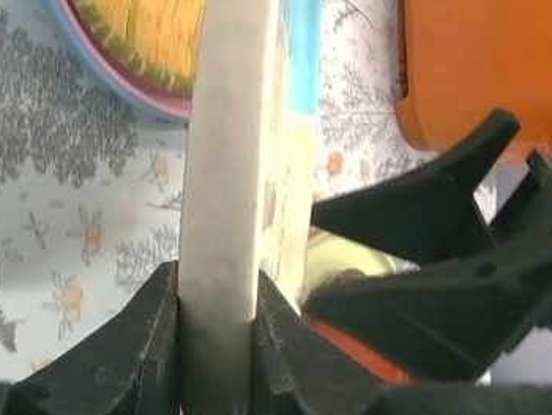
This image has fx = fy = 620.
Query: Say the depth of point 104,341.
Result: 9.3 centimeters
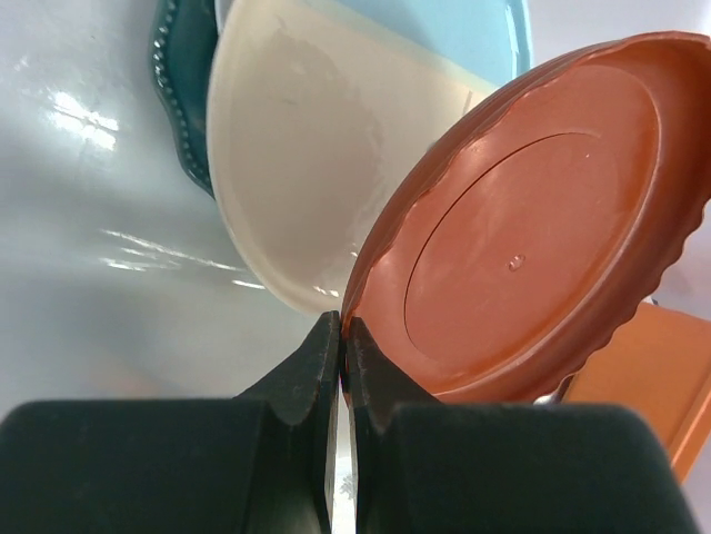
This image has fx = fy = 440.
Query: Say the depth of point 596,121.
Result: 14.8 centimeters
